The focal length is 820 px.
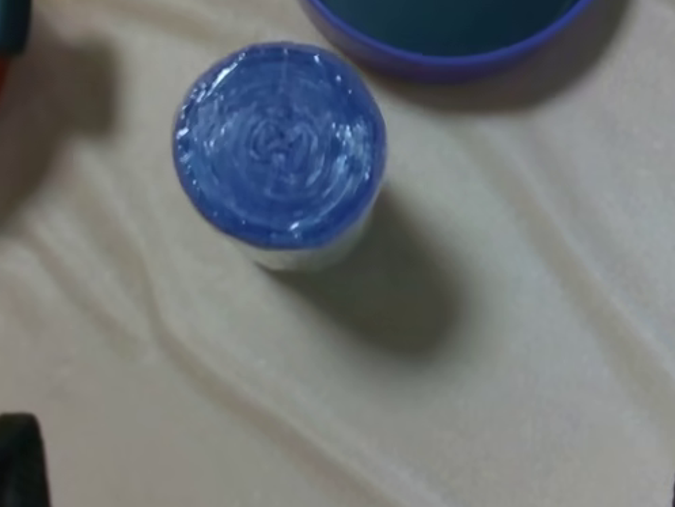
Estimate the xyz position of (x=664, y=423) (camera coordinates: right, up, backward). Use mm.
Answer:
(136, -71, -344)

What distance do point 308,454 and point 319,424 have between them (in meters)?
0.01

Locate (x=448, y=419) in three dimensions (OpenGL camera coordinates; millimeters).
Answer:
(47, -69, -343)

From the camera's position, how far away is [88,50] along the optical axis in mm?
353

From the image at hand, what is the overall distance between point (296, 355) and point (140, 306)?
0.227 feet

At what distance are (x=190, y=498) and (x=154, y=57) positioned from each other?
7.35 inches

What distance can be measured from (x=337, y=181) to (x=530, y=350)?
150mm

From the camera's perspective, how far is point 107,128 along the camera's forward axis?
0.35 meters

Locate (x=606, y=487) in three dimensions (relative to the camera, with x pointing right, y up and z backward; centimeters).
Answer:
(11.1, -9.7, -34.2)

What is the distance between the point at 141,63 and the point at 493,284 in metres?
0.18

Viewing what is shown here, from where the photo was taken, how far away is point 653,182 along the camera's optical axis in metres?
0.35

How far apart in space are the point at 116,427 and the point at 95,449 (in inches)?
0.47

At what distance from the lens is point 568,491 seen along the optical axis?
342 millimetres

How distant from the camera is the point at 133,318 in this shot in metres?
0.34

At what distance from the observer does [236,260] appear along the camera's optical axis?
347mm

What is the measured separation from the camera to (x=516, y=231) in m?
0.35

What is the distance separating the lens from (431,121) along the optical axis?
35.2 cm

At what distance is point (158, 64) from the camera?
0.35 m
